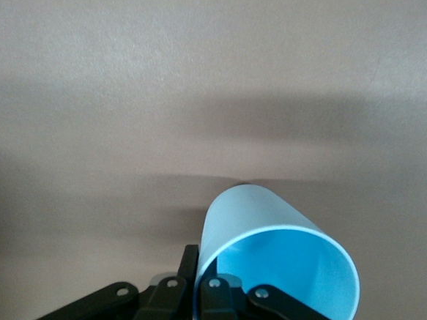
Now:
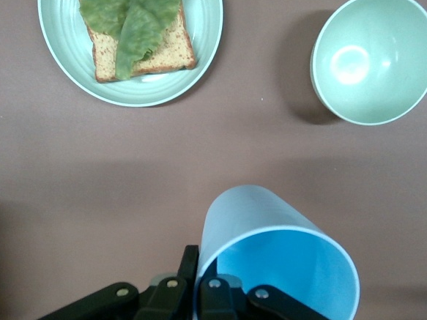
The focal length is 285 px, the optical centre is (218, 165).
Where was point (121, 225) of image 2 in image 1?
[169, 200]
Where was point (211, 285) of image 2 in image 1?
on the gripper
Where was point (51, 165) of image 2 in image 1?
[51, 83]
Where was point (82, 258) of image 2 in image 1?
[99, 251]
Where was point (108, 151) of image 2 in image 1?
[156, 61]
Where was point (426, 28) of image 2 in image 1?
out of view
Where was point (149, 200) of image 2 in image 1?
[223, 159]
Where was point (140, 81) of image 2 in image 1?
out of view
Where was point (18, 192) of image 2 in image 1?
out of view
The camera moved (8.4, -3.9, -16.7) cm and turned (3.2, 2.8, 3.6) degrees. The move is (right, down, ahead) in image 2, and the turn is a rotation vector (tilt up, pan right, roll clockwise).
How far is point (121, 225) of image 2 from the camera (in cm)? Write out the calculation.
In image 1: (169, 200)
Lens distortion: small
Without the rotation = (169, 200) rotated by (-3.2, -2.8, -3.6) degrees = (157, 220)
Parallax in x = 157 − 121 = 36 px
Pixels from centre = 157 − 218 = -61 px
Depth = (focal length × move right − pixels from centre × move ahead) ÷ parallax = (285 × 8.4 − (-61) × (-16.7)) ÷ 36 = (2394 − 1018.7) ÷ 36 = 1375.3 ÷ 36 = 38.2 cm
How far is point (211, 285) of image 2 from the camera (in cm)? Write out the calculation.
In image 1: it moves with the camera, so can't triangulate
Depth by eye ≈ 11.7 cm
